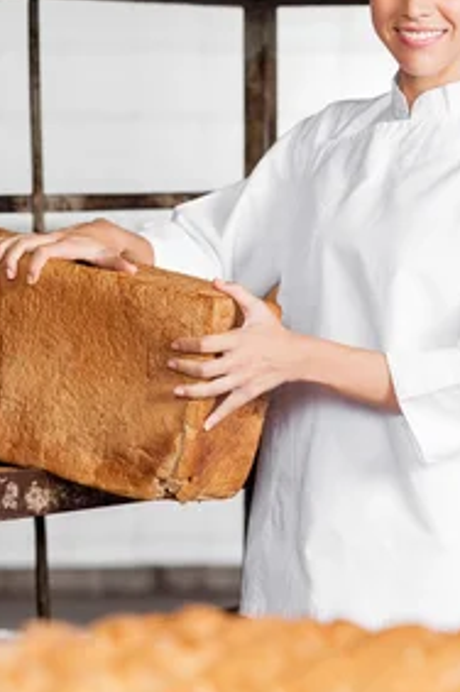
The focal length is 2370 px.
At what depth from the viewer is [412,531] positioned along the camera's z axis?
2930 mm

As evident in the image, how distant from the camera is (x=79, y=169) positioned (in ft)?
22.5

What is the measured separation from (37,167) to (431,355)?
1.39 metres

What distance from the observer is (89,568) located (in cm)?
700

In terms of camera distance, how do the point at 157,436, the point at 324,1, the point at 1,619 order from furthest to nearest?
the point at 1,619 > the point at 324,1 > the point at 157,436

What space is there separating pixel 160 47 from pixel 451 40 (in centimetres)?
405

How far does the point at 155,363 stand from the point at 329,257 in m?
0.29

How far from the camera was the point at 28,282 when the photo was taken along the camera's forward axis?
299 centimetres

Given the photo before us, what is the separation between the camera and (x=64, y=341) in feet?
9.73

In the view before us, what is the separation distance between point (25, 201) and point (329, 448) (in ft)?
3.70

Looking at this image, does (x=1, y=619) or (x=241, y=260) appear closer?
(x=241, y=260)

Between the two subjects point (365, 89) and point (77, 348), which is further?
point (365, 89)

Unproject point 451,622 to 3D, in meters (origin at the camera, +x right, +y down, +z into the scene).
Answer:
(0.27, 0.34, 2.91)

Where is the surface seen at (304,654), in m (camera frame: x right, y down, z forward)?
(0.05, 0.20, 1.52)

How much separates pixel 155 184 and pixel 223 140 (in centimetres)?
24

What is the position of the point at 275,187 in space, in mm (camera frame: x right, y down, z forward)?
(61, -215, 3212)

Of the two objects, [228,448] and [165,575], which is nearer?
[228,448]

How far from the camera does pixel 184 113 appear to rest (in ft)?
22.7

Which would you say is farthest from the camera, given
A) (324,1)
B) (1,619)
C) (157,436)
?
(1,619)

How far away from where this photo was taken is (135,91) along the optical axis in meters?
6.87

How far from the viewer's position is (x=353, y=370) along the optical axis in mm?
2766

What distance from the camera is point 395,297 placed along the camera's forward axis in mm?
2907

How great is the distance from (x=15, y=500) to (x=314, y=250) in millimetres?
495
